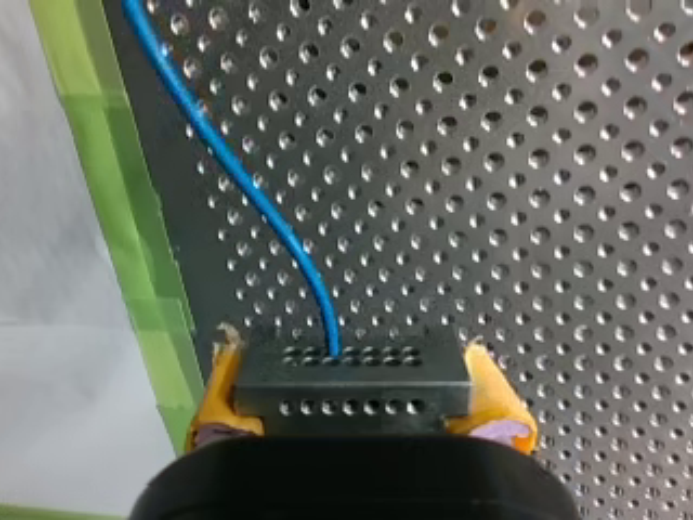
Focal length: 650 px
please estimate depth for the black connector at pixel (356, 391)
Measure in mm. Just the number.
112

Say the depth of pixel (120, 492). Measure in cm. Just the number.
52.7

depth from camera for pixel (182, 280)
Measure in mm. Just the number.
391

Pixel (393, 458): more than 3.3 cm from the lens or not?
Yep.

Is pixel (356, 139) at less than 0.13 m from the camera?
Nope.

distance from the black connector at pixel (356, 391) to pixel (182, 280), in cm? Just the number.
29.7

